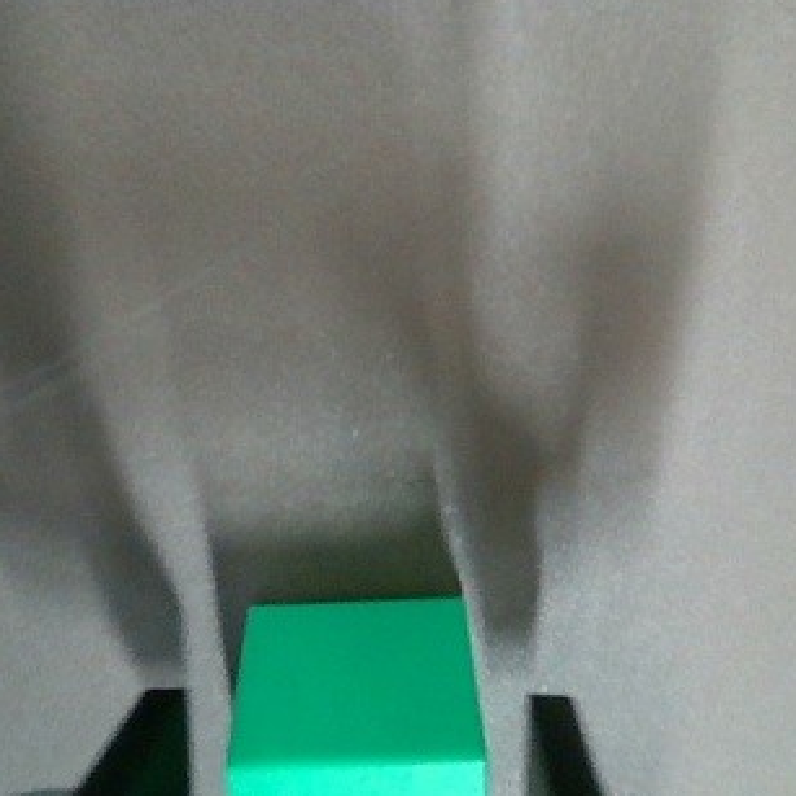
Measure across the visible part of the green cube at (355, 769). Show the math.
Actual size ≈ 3.1 cm
Endpoints: (228, 776), (484, 763)
Size in the image = √((484 - 228)² + (776 - 763)²) = 256 px
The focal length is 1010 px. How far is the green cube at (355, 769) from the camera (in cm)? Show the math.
Depth = focal length × actual size / size in the image = 1010 × 3.1 / 256 = 12.2 cm
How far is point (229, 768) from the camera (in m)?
0.12
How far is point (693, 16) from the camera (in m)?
0.12
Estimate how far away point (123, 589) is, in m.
0.15
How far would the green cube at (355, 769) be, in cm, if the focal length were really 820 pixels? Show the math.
Depth = focal length × actual size / size in the image = 820 × 3.1 / 256 = 9.9 cm
